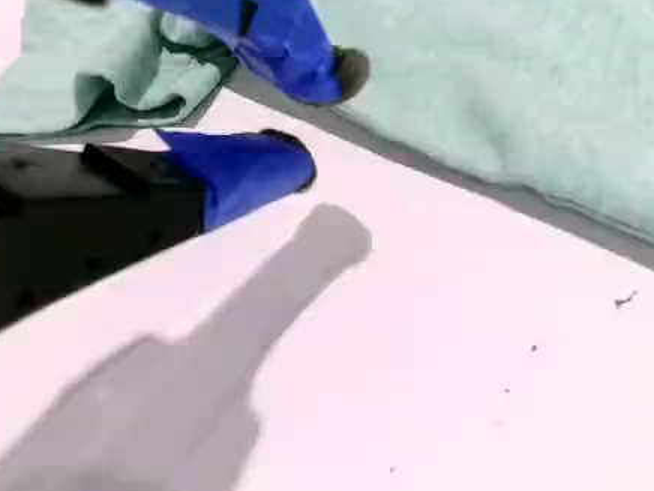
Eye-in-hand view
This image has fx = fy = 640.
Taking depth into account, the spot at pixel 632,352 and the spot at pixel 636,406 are 0.9 cm apart.
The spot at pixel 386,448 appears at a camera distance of 11.1 cm.
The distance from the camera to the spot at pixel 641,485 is 9.6 cm.
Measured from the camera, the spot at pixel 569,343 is 10.9 cm away.
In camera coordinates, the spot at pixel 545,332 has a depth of 11.1 cm.
